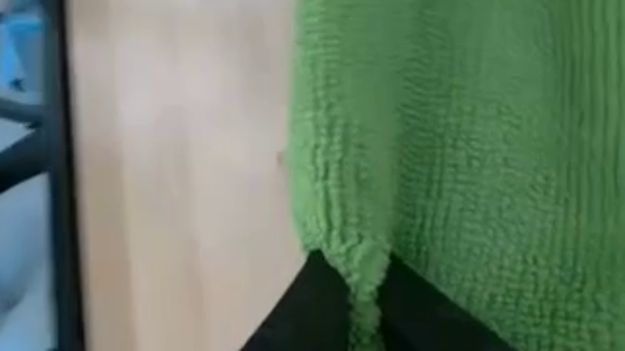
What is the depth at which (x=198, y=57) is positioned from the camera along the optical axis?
22.7 centimetres

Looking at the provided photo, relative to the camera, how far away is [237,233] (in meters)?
0.204

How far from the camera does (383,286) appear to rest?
89 mm

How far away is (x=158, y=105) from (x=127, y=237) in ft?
0.190

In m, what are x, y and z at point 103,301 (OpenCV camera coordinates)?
(-0.092, 0.056, 0.276)

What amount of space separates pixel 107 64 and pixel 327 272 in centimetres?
22.6

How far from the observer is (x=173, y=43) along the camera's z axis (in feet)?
0.789

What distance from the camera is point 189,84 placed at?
0.231m

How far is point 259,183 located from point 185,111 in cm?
5.3

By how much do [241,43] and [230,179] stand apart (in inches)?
1.77

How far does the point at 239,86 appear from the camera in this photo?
207 millimetres

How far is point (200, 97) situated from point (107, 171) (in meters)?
0.079

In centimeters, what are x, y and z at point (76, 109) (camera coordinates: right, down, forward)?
(-11.6, -3.3, 30.9)

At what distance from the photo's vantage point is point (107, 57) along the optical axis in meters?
0.285

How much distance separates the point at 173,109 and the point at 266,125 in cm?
5.8

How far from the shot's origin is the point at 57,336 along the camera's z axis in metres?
0.289

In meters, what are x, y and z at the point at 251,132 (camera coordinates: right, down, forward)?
(-0.020, -0.014, 0.202)

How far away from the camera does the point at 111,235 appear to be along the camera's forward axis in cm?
27.3
